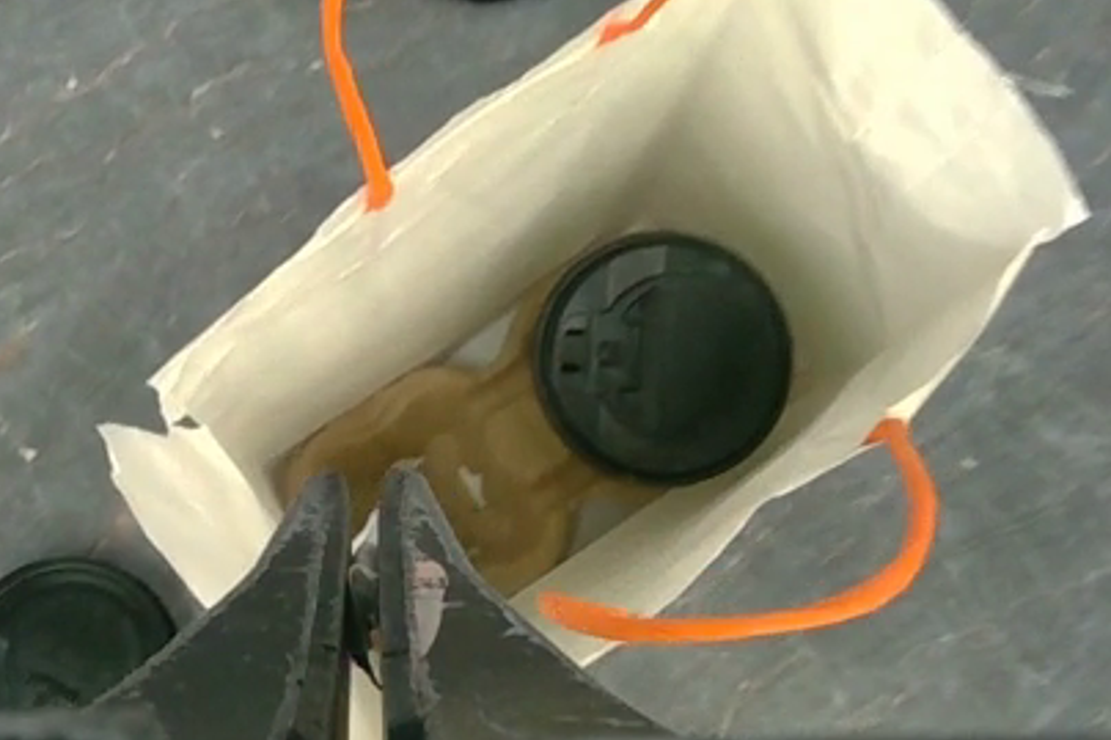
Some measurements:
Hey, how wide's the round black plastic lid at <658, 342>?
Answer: approximately 8.7 cm
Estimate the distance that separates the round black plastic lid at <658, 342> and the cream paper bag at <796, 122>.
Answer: approximately 8.7 cm
